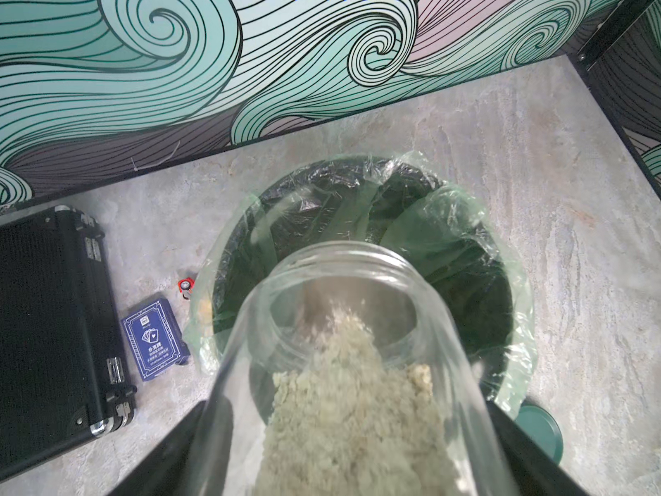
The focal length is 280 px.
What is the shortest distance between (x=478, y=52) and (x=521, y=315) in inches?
20.42

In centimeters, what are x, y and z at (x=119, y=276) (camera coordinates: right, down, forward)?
(-32.5, 4.2, 44.3)

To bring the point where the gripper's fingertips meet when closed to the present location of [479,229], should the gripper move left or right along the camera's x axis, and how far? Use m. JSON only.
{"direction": "right", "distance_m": 0.101}

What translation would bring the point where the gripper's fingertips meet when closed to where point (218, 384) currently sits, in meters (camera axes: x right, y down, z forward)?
(-0.037, -0.015, -0.013)

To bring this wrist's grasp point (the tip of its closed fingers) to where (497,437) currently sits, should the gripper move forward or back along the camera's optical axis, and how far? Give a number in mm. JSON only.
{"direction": "back", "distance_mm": 20}

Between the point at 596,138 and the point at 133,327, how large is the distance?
2.710ft

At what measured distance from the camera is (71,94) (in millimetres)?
378

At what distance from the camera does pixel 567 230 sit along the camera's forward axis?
445mm

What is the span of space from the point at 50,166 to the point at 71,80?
0.169 m

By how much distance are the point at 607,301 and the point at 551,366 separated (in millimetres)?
139

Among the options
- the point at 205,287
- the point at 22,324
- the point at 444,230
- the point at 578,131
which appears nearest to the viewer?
the point at 205,287

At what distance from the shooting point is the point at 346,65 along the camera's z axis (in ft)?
1.485

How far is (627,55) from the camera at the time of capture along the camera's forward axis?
0.507 metres

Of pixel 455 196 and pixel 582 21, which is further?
pixel 582 21

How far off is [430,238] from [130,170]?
1.753 ft

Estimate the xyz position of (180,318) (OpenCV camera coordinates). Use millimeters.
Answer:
(-222, 98, 423)

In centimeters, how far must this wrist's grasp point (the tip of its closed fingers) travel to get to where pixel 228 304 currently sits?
11.7

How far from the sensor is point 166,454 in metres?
0.071

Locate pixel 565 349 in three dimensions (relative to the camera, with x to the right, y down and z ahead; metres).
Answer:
(0.353, 0.142, 0.397)

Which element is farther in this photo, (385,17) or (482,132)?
(482,132)

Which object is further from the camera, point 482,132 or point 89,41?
point 482,132

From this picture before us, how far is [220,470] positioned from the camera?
6.2cm

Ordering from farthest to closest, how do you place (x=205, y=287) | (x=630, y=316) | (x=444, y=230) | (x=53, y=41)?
(x=630, y=316) → (x=53, y=41) → (x=444, y=230) → (x=205, y=287)

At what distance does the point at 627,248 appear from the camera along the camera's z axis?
435mm

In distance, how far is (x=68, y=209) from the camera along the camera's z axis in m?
0.415

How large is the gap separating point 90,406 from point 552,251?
677 millimetres

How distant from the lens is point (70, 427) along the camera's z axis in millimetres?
337
